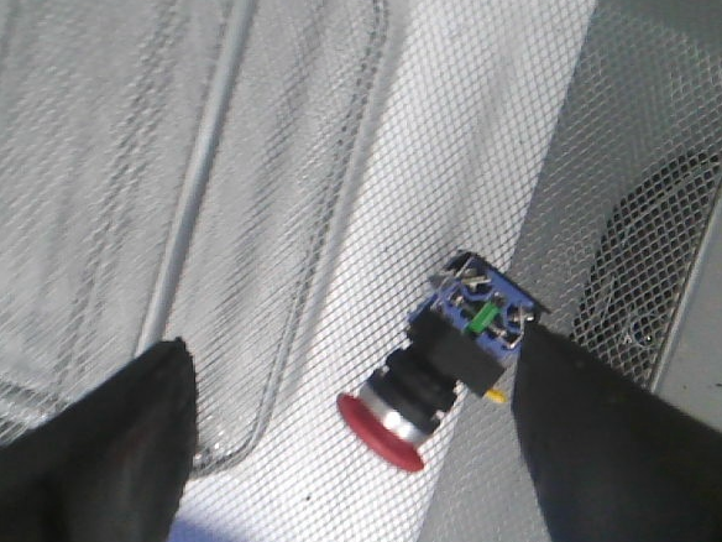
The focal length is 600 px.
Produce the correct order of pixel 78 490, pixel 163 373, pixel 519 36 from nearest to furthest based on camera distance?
1. pixel 78 490
2. pixel 163 373
3. pixel 519 36

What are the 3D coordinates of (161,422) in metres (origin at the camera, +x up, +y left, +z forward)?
(-0.023, 0.030, 0.093)

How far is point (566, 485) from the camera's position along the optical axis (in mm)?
97

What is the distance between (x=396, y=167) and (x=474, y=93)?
53 mm

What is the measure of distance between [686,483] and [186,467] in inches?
2.96

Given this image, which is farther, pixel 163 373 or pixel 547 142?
pixel 547 142

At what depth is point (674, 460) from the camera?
73 millimetres

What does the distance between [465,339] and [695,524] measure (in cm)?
13.1

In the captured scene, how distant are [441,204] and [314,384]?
117 millimetres

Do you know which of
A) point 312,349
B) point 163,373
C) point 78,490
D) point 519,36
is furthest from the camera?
point 312,349

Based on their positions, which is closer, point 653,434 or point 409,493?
point 653,434

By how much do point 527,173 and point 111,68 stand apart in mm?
220

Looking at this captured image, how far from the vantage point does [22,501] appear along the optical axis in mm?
62

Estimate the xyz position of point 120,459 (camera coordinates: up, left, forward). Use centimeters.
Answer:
(-2.4, 3.1, 8.0)

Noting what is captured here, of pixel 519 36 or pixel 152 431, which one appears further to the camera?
pixel 519 36

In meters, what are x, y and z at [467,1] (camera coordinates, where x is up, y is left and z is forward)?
(0.132, -0.053, 0.294)

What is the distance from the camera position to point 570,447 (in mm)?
97

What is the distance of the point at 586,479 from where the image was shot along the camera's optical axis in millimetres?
91

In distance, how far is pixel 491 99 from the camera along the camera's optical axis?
0.298 metres

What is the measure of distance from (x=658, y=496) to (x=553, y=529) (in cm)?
3.1

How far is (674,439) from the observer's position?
0.077 m

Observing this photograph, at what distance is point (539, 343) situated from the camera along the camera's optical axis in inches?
4.27

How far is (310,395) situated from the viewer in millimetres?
331
